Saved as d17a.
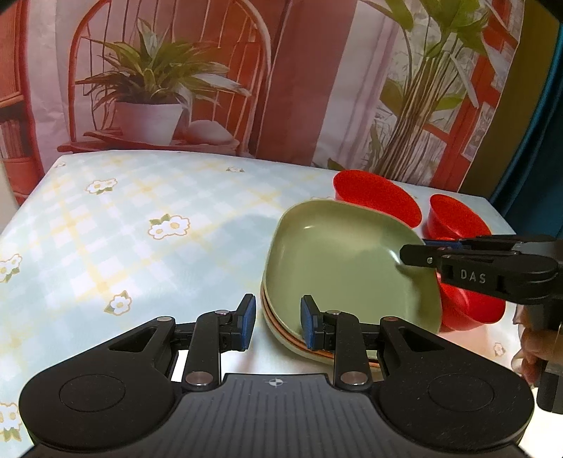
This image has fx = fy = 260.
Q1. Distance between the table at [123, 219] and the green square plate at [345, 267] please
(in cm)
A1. 22.8 cm

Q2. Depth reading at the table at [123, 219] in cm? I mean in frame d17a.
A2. 25.1 cm

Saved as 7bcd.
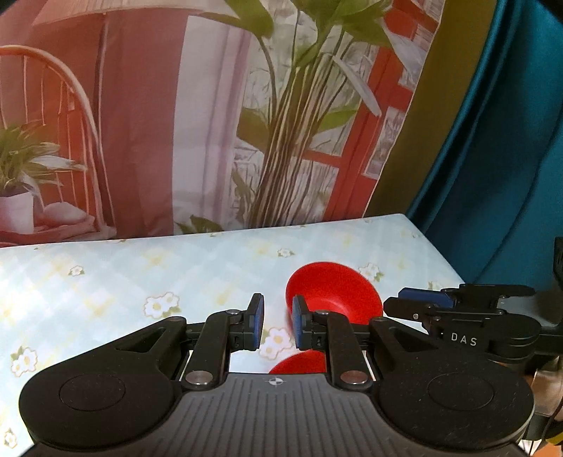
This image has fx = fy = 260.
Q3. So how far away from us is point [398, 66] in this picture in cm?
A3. 32.3 cm

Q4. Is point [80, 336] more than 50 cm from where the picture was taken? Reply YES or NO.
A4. NO

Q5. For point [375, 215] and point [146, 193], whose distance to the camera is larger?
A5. point [375, 215]

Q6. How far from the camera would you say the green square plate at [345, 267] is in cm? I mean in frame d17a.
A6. 20.5 cm

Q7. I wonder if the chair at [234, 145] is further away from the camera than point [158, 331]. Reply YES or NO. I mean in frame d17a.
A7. YES

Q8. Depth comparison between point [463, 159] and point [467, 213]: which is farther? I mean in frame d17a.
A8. point [463, 159]

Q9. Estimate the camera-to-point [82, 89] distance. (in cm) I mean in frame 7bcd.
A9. 22.3 cm

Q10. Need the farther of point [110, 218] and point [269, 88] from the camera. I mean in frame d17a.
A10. point [269, 88]

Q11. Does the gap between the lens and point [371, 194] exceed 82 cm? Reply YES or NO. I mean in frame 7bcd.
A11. NO

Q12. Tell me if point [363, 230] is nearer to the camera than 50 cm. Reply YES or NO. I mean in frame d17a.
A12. YES

